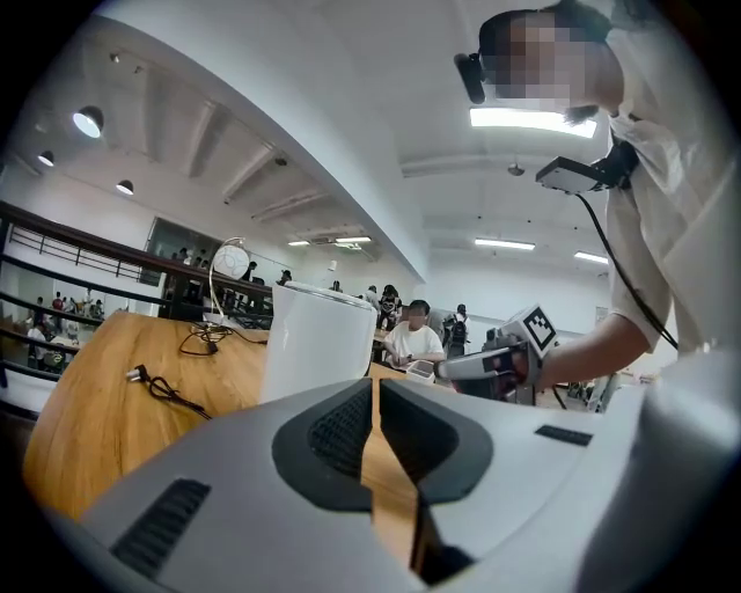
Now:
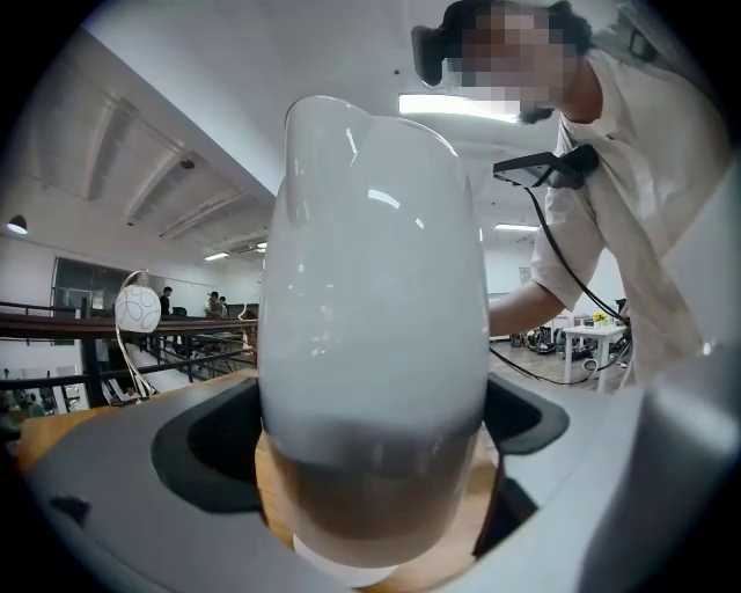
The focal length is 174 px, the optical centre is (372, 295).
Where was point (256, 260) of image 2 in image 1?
[332, 252]
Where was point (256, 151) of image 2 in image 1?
[340, 157]
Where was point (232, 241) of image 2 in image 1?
[314, 232]
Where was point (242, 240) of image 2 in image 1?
[323, 233]
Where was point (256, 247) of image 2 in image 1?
[334, 241]
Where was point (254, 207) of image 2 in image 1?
[336, 207]
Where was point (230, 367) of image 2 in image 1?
hidden
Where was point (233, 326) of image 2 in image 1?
hidden
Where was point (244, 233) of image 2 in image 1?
[326, 227]
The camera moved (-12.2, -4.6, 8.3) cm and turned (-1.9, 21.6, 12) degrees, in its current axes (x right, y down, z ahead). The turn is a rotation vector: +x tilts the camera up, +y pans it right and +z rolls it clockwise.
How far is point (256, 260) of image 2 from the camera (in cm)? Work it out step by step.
In image 1: (332, 252)
Lens distortion: too large to triangulate
Depth by eye ≈ 516.2 cm
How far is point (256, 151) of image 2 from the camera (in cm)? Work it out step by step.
In image 1: (340, 157)
Lens distortion: too large to triangulate
Depth by eye ≈ 110.4 cm
